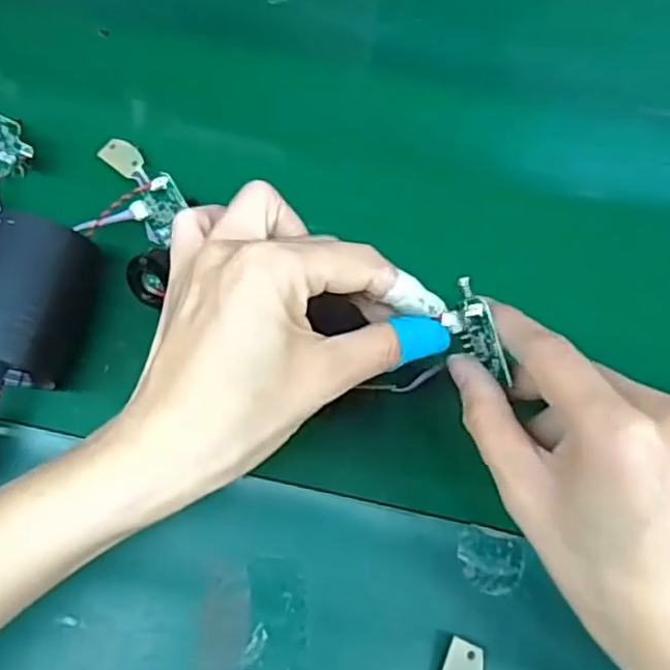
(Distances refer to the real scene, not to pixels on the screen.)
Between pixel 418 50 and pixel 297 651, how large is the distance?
70.4 cm

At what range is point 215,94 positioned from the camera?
2.761ft

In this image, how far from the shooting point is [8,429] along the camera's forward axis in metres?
0.321

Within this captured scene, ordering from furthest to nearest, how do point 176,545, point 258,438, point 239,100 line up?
point 239,100
point 176,545
point 258,438

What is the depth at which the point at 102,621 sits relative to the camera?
304 millimetres

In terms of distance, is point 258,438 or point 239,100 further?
point 239,100

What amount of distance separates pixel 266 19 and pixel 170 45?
4.70 inches

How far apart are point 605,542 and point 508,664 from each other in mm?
109

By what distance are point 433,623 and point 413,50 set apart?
682 mm

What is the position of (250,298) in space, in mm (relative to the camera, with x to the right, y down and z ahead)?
(-29, -14, 227)

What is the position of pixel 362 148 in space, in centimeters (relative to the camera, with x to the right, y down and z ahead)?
(3.4, -25.4, 90.0)

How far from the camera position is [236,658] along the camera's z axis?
11.74 inches

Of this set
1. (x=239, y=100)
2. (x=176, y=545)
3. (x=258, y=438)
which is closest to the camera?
(x=258, y=438)

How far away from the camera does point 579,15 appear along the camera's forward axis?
76.8 centimetres

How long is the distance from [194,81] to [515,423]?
0.707m

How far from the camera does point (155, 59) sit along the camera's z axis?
79.2cm

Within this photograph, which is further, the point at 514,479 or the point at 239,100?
the point at 239,100

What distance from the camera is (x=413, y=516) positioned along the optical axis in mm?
326

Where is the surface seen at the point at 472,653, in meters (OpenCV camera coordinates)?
(0.054, 0.125, 0.304)

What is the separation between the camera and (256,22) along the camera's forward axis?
2.525ft

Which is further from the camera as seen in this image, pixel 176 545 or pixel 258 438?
pixel 176 545

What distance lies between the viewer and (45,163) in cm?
86.1

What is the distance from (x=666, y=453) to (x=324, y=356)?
0.356 ft
